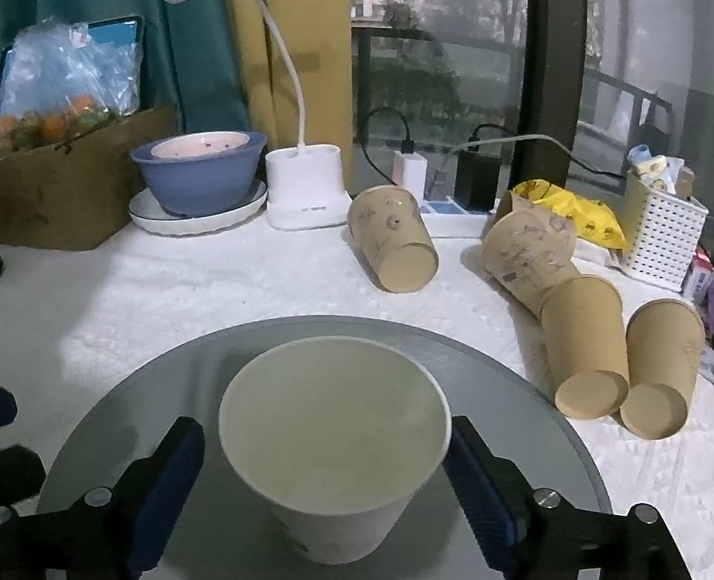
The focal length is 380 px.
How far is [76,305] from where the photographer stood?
27.7 cm

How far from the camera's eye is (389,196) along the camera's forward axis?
34.1 cm

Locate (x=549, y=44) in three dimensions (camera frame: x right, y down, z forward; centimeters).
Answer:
(26.8, -33.7, 38.8)

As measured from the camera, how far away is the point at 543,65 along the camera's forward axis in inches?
16.27

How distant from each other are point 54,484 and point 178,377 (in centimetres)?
11.0

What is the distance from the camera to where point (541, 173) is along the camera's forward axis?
490 millimetres

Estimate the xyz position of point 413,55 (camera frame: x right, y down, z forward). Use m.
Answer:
(0.093, -0.355, 0.494)

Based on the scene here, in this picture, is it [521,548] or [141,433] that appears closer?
[521,548]

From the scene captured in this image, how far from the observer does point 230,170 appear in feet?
1.26

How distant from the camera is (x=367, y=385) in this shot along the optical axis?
0.428ft

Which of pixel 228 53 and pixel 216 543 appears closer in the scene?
pixel 216 543

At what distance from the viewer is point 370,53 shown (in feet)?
1.63

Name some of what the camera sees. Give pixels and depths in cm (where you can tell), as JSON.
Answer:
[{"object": "blue bowl", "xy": [201, 175], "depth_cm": 36.7}, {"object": "white paper cup", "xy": [335, 446]}, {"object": "white desk lamp", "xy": [306, 193], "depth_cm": 44.6}, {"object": "cardboard box", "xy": [69, 187], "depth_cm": 31.1}, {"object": "white basket", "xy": [663, 236]}]

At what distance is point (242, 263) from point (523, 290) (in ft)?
0.85

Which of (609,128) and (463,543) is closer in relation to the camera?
(463,543)

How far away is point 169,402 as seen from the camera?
0.20 m

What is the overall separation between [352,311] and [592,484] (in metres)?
0.22

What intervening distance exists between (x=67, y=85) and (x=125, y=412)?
46.7 cm
